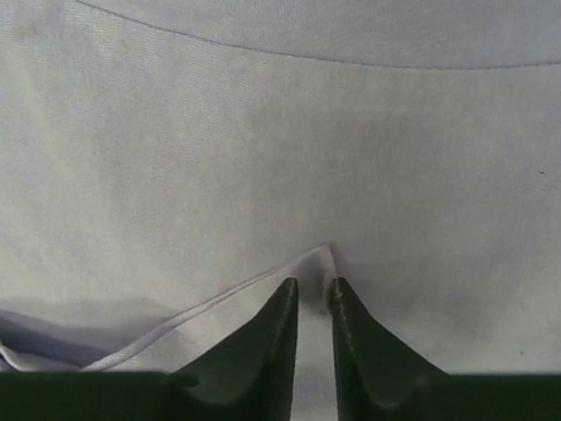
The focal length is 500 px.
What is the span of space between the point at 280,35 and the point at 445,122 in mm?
48

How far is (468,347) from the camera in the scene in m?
0.150

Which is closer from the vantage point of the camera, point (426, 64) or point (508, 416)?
point (508, 416)

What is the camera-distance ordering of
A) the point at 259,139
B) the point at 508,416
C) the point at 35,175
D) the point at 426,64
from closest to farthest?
the point at 508,416 → the point at 426,64 → the point at 259,139 → the point at 35,175

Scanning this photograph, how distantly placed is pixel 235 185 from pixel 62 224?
0.224ft

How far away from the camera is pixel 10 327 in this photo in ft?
0.683

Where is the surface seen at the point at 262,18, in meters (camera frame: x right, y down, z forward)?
(-0.004, -0.049, 0.129)

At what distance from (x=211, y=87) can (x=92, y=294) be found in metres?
0.094

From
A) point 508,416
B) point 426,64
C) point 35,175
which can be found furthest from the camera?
point 35,175

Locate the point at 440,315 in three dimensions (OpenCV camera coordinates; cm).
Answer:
(4.9, 3.2, 14.8)

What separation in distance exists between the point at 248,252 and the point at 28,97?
0.273 ft

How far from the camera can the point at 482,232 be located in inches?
5.26

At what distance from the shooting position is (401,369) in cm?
7.8

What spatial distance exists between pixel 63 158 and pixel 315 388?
0.116 metres

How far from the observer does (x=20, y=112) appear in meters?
0.163

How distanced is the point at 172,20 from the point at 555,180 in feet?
0.358

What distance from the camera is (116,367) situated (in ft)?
0.643

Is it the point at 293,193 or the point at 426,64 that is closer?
the point at 426,64

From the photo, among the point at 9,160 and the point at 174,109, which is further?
the point at 9,160

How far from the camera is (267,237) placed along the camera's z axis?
0.508 feet

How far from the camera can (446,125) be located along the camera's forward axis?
0.411 feet

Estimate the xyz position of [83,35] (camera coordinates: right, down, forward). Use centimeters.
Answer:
(-5.6, -4.9, 14.5)

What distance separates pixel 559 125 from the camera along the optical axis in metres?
0.117
